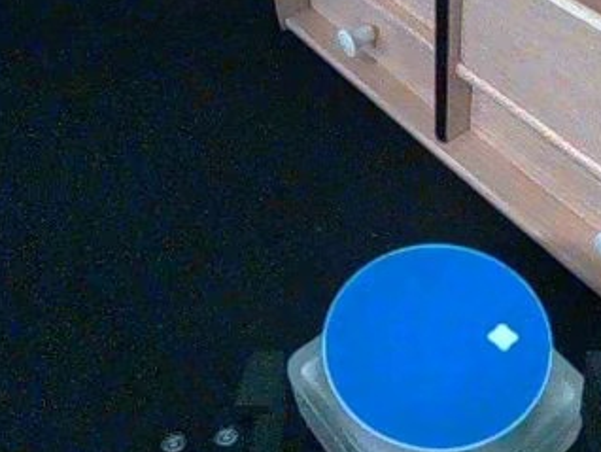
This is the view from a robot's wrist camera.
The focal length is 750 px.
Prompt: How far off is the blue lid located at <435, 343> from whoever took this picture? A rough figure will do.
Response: 17 cm

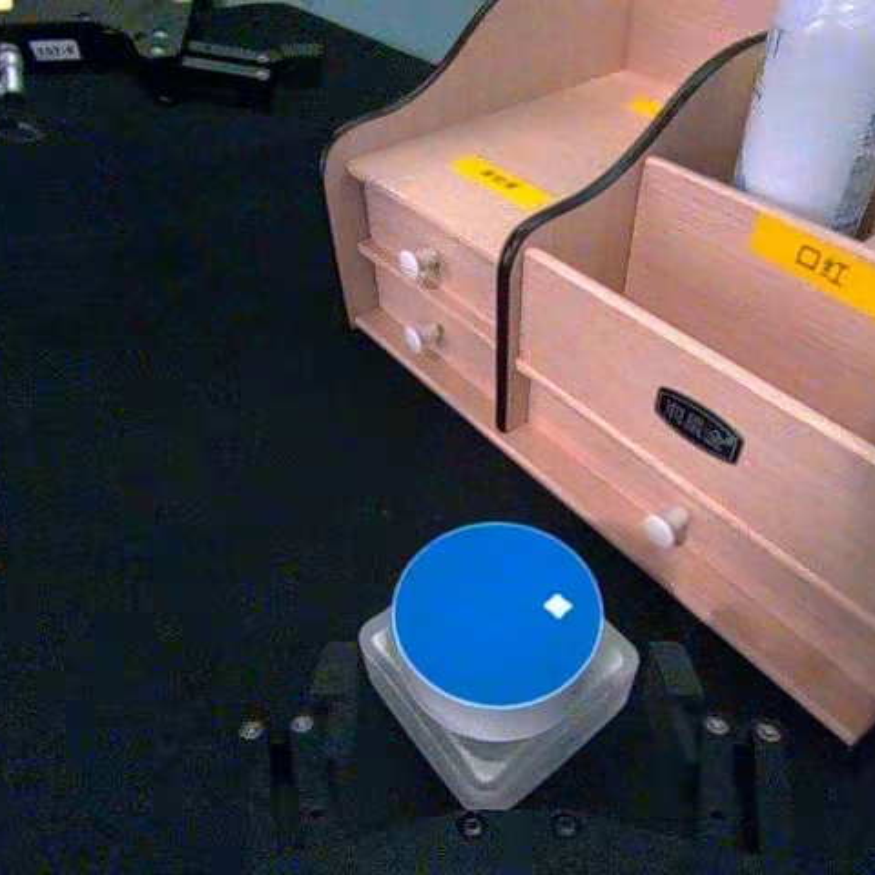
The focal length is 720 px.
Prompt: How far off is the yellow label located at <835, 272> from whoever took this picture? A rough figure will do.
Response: 21 cm

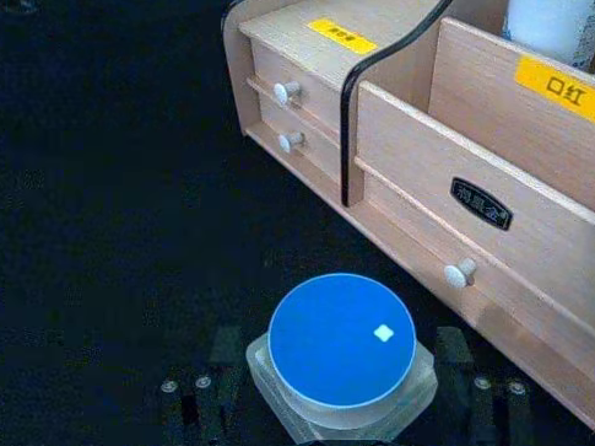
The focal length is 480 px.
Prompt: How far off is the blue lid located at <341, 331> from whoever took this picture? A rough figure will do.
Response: 18 cm

